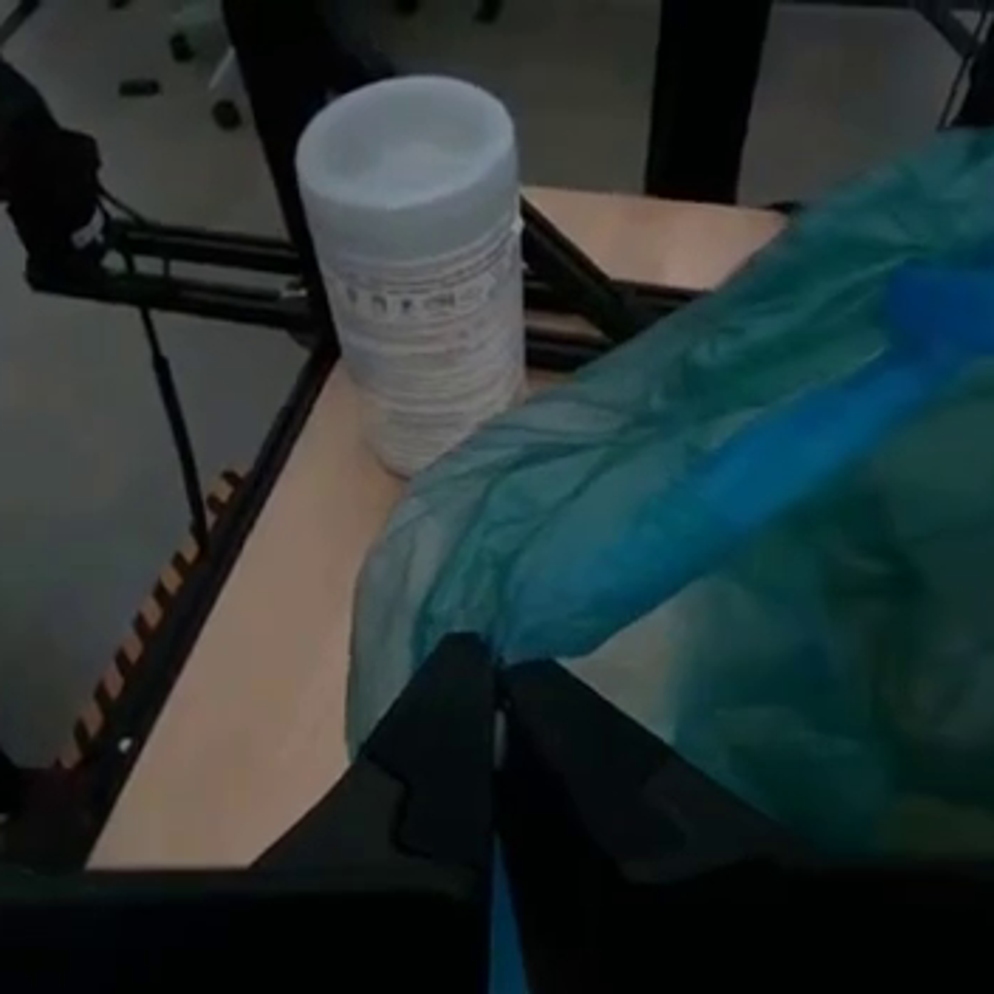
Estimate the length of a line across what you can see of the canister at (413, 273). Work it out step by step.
Real size ~ 10.4 cm
Edge pixels: (328, 295), (519, 246)
Size in pixels = sqrt((519 - 328)**2 + (295 - 246)**2) = 197 px
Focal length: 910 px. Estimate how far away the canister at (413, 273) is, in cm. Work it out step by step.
Distance from the camera = focal length * real size / size in pixels = 910 * 10.4 / 197 = 48.0 cm
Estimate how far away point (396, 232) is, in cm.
43.3
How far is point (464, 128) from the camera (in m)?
0.44
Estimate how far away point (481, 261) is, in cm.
45.9
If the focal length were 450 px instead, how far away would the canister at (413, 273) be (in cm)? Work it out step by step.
Distance from the camera = focal length * real size / size in pixels = 450 * 10.4 / 197 = 23.8 cm
